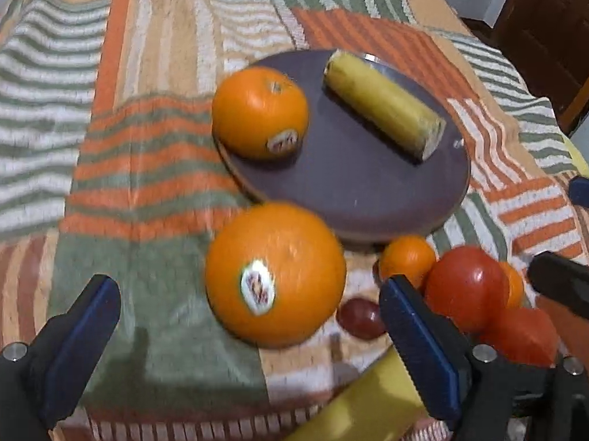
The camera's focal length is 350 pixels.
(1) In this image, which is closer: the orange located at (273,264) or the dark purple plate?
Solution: the orange
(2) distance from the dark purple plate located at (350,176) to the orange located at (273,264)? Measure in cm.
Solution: 11.7cm
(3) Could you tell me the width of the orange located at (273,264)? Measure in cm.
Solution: 6.4cm
